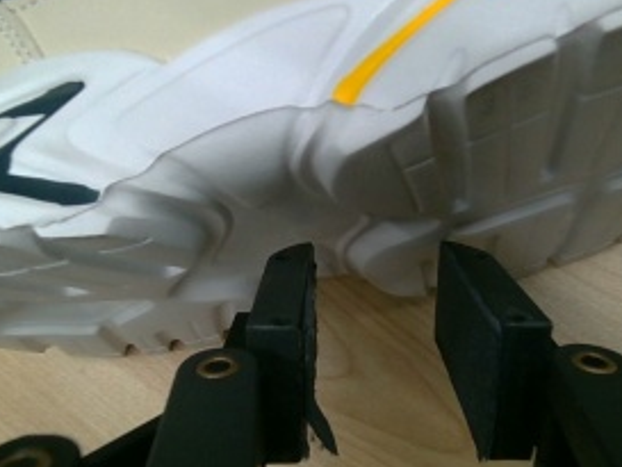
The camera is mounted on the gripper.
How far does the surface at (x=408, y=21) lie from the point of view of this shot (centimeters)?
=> ~6.5 cm
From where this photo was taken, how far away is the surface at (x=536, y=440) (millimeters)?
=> ~72 mm
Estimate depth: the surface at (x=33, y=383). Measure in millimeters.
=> ~152 mm
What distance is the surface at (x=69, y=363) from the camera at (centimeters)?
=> ~15.2 cm
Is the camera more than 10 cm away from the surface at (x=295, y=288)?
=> no
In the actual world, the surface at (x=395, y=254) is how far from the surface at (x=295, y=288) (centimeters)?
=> ~2.5 cm
